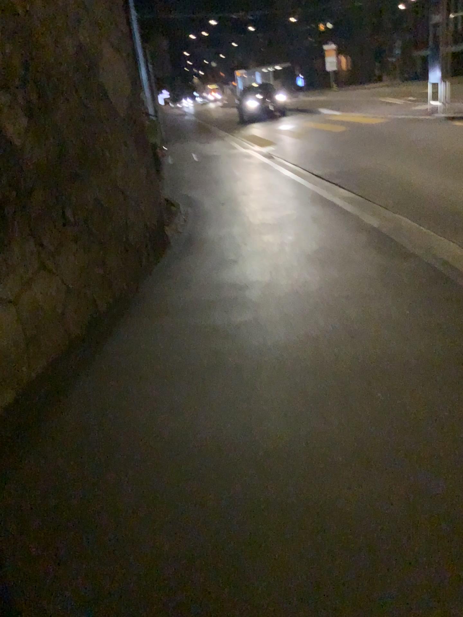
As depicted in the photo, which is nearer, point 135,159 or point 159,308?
point 159,308

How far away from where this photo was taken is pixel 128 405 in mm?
2578

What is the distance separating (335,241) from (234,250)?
943 mm

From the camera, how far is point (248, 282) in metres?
4.01

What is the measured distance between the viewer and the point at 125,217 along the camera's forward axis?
4324 mm

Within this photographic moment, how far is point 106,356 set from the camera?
122 inches

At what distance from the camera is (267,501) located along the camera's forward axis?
1883mm

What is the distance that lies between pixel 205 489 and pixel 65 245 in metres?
1.99

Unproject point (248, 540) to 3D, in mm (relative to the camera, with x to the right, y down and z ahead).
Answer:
(61, 804, 1731)

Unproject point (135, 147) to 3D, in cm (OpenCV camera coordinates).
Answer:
(-85, -138, 457)

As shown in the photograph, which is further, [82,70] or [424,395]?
[82,70]

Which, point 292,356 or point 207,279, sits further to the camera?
point 207,279

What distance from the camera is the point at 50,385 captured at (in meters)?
2.85

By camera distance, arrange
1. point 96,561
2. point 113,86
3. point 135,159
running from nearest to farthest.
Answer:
point 96,561 < point 113,86 < point 135,159

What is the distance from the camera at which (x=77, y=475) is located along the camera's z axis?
2.12 meters

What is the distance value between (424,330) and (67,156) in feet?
8.25

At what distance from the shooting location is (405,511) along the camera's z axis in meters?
1.77

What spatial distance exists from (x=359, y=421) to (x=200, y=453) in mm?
708

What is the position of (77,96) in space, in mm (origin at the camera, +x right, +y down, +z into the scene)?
(-1062, -1424, 3557)

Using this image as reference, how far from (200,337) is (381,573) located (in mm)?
1860

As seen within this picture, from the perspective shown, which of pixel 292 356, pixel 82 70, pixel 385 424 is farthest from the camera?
pixel 82 70

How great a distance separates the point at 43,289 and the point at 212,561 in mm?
1983

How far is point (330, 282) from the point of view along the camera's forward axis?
12.6ft
